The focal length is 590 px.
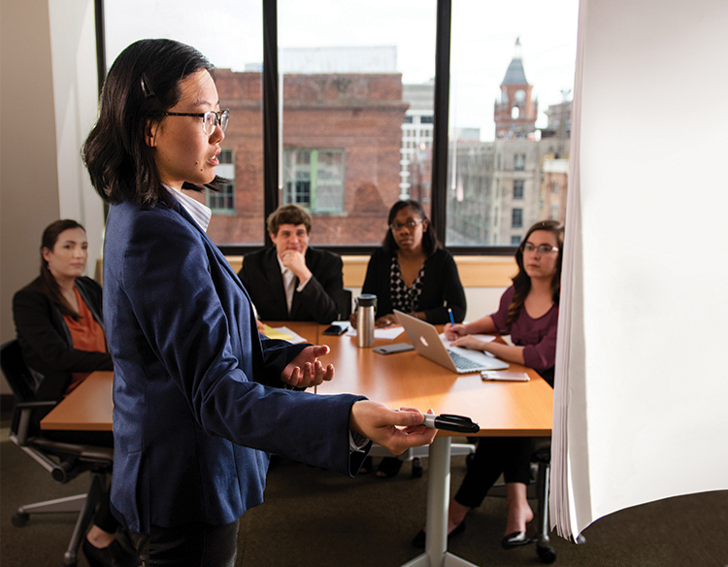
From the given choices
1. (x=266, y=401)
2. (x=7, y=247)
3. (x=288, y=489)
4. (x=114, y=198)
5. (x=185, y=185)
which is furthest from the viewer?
(x=7, y=247)

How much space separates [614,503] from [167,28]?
4383 millimetres

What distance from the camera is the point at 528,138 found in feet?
14.9

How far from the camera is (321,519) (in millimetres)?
2691

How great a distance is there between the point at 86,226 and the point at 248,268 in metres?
1.53

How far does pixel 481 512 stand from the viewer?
2.78 m

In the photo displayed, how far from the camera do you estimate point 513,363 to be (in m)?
2.55

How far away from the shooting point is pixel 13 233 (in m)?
3.86

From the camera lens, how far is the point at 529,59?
444cm

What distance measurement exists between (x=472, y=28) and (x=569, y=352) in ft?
13.3

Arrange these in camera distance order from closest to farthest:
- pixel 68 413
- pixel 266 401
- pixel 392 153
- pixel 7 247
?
pixel 266 401 → pixel 68 413 → pixel 7 247 → pixel 392 153

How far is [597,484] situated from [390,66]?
4.05 m

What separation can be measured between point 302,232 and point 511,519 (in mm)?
1804

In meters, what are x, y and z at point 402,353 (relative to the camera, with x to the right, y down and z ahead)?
(0.17, 0.31, 2.61)

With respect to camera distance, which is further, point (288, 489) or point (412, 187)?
point (412, 187)

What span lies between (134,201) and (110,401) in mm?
1350

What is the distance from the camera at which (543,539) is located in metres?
2.44

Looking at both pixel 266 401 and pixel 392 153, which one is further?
pixel 392 153

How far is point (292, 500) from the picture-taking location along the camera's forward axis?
2852 millimetres

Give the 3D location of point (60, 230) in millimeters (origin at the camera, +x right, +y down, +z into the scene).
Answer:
(-1440, -251, 2818)

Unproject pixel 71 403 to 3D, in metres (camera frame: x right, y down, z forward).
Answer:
(-1.01, 0.41, 2.04)

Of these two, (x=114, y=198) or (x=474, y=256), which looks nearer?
(x=114, y=198)

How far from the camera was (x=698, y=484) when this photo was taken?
0.96 meters
